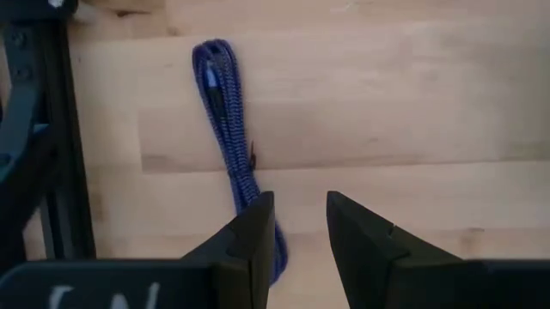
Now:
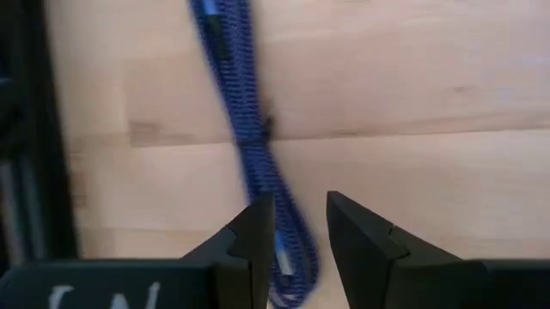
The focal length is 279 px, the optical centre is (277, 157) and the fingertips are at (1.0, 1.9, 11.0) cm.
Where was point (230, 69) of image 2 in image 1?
[226, 123]
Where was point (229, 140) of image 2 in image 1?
[221, 169]
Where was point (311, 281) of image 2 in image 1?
[281, 264]
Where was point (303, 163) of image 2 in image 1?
[276, 186]
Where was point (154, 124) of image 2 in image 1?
[162, 156]
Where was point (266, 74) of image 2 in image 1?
[251, 124]
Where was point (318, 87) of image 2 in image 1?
[286, 134]
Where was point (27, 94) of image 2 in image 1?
[61, 135]
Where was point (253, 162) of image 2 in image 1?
[242, 184]
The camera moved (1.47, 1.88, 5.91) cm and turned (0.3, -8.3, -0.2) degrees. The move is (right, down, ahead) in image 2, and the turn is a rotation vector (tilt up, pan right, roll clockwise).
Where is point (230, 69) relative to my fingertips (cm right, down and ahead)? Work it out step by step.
In image 1: (226, 123)
Lens distortion: small
With the camera's turn undone = (226, 123) rotated by (-0.3, 8.3, 0.2) degrees = (267, 125)
Parallax in y = 125 − 69 = 56 px
Pixels from centre = 125 − 157 = -32 px
Depth = (focal length × move down − pixels from centre × move ahead) ÷ parallax = (279 × 1.88 − (-32) × 5.91) ÷ 56 = (524.52 − (-189.12)) ÷ 56 = 713.64 ÷ 56 = 12.7 cm
Right of the camera = (x − centre x) × depth ÷ focal length = (230 − 277) × 12.7 ÷ 279 = -2.1 cm
Down from the camera = (y − centre y) × depth ÷ focal length = (69 − 157) × 12.7 ÷ 279 = -4.0 cm
Offset = (right, down, depth) − fingertips = (-2.1, -4.0, 12.7) − (1.0, 1.9, 11.0) = (-3.1, -5.9, 1.7) cm
Would the fingertips close on that exact spot? no
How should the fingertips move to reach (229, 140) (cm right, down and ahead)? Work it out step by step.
In image 1: (221, 169)
Lens distortion: small
With the camera's turn undone = (221, 169) rotated by (-0.3, 8.3, 0.2) degrees = (262, 170)
Parallax in x = 262 − 229 = 33 px
Pixels from centre = 262 − 277 = -15 px
Depth = (focal length × move right − pixels from centre × move ahead) ÷ parallax = (279 × 1.47 − (-15) × 5.91) ÷ 33 = (410.13 − (-88.65)) ÷ 33 = 498.78 ÷ 33 = 15.1 cm
Right of the camera = (x − centre x) × depth ÷ focal length = (229 − 277) × 15.1 ÷ 279 = -2.6 cm
Down from the camera = (y − centre y) × depth ÷ focal length = (140 − 157) × 15.1 ÷ 279 = -0.9 cm
Offset = (right, down, depth) − fingertips = (-2.6, -0.9, 15.1) − (1.0, 1.9, 11.0) = (-3.6, -2.8, 4.1) cm
Would the fingertips close on that exact spot? no
